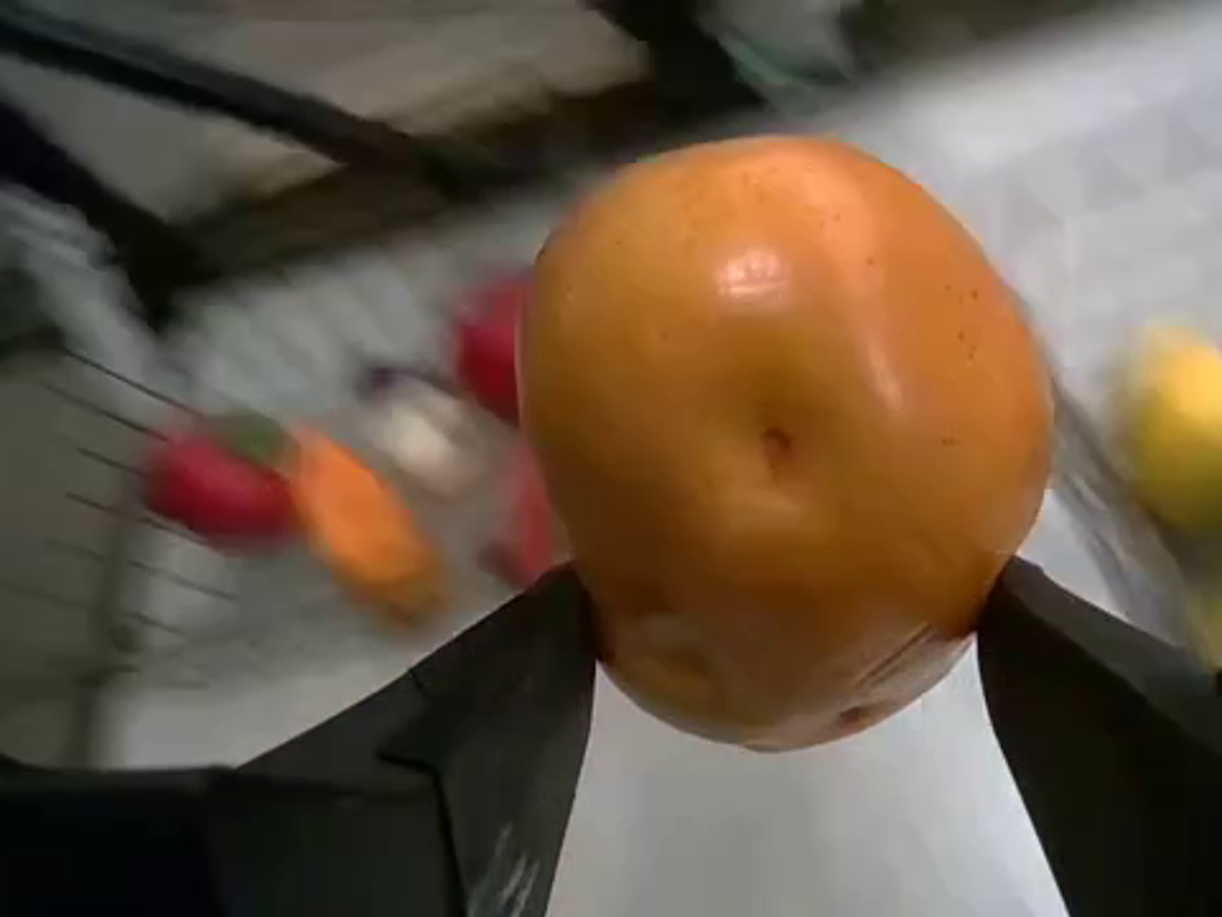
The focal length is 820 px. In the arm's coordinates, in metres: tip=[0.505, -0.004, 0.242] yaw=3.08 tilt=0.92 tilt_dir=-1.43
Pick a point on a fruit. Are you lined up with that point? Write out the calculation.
Fruit: at (785, 436)
Going straight down, the gripper lands at: (782, 602)
Offset right in the picture ≈ 0.006 m
Offset up in the picture ≈ 0.005 m
Picture right, in the arm's axes = (cos(yaw), sin(yaw)) = (cos(3.08), sin(3.08)) = (-0.998, 0.062)
Picture up, in the arm's axes = (-sin(yaw), cos(yaw)) = (-0.062, -0.998)
Move = offset right × picture right + offset up × picture up = 0.006 × (-0.998, 0.062) + 0.005 × (-0.062, -0.998) = (-0.006, -0.005) m
New position = tip + move = (0.505, -0.004) + (-0.006, -0.005) = (0.499, -0.009) m
Distance to move = √((-0.006)² + (-0.005)²) = 0.008 m
Lined up (within 0.02 m)? 0.008 < 0.02, so yes
